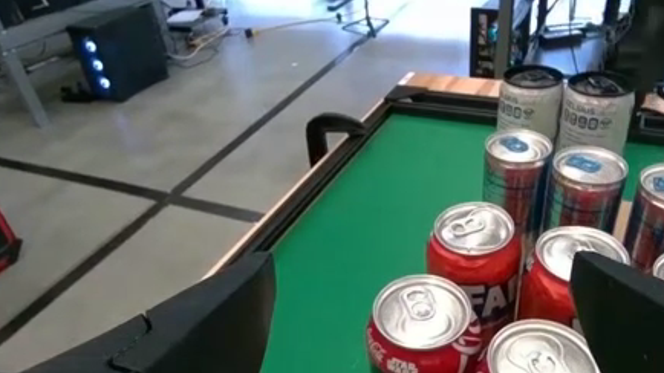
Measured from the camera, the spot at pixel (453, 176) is 68.5 centimeters away.
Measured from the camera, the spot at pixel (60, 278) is 205.9 centimeters away.
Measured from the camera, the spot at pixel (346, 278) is 55.3 centimeters away.
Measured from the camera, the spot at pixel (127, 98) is 371.4 centimeters away.
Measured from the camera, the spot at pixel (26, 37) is 337.0 centimeters away.
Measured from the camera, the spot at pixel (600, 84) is 40.5 centimeters away.
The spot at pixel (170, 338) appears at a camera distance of 6.9 centimeters.
